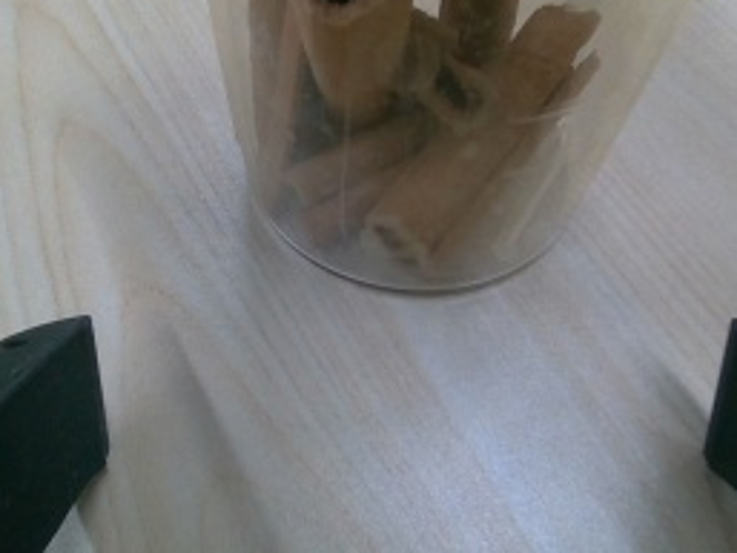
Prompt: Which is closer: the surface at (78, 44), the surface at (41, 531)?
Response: the surface at (41, 531)

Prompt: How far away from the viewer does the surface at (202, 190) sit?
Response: approximately 11.9 centimetres

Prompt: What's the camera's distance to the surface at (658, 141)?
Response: approximately 12.8 centimetres

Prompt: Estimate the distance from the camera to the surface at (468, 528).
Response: approximately 9.0 centimetres

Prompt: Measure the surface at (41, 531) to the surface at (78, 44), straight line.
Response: approximately 11.0 centimetres

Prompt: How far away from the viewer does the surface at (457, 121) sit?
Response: approximately 8.0 centimetres

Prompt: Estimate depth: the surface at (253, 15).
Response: approximately 7.8 centimetres

